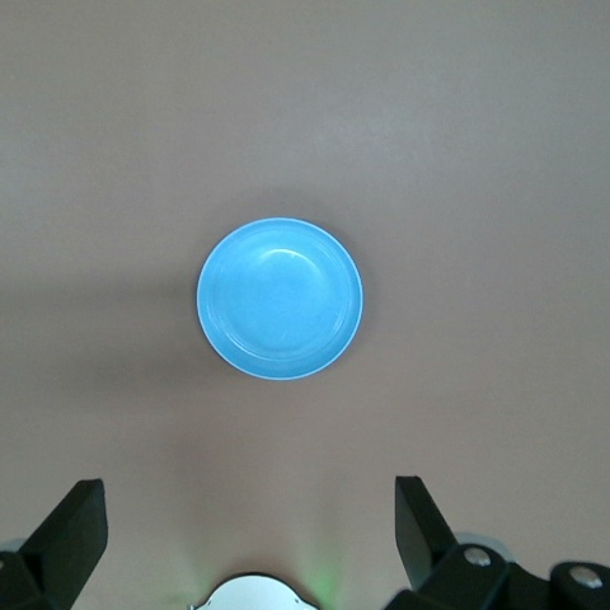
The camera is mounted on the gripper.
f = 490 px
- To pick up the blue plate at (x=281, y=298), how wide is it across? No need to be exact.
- The width of the blue plate at (x=281, y=298) is 0.20m.
